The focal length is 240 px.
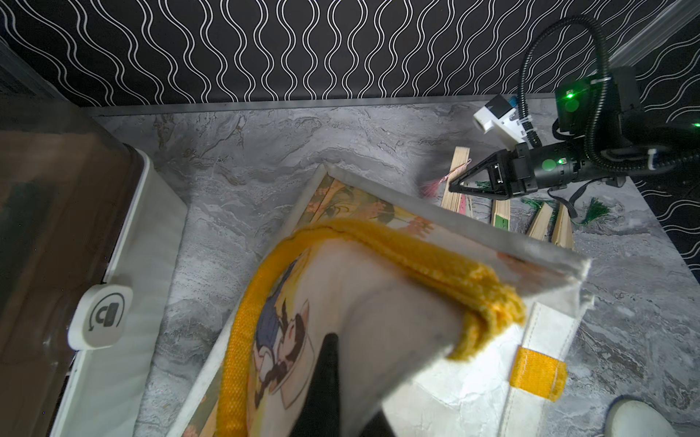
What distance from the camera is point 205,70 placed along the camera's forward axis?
0.440 meters

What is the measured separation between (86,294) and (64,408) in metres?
0.086

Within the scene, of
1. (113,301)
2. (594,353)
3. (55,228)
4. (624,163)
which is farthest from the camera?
(594,353)

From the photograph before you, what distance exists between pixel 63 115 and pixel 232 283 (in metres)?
0.249

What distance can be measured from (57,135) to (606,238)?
814 mm

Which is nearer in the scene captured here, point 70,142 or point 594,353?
point 70,142

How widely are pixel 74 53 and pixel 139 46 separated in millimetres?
96

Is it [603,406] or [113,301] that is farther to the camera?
[603,406]

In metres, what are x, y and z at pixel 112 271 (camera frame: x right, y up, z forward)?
(-0.220, -0.057, 0.231)

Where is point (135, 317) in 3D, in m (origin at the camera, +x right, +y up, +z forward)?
(-0.231, -0.115, 0.270)

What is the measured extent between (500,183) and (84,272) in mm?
495

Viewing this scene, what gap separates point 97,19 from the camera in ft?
1.131

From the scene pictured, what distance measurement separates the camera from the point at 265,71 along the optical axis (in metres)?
0.462

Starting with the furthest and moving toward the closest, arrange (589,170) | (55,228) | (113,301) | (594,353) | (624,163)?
(594,353), (589,170), (624,163), (113,301), (55,228)

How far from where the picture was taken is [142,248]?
10.72 inches

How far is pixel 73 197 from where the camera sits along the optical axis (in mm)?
204

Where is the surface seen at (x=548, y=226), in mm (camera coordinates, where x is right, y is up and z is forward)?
(402, -37, 481)

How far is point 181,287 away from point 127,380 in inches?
4.32

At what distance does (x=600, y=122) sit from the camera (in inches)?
11.26

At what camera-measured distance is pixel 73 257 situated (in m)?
0.202

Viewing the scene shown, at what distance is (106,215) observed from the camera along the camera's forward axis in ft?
0.755

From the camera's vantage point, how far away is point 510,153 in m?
0.348

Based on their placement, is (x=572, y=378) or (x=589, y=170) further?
(x=572, y=378)
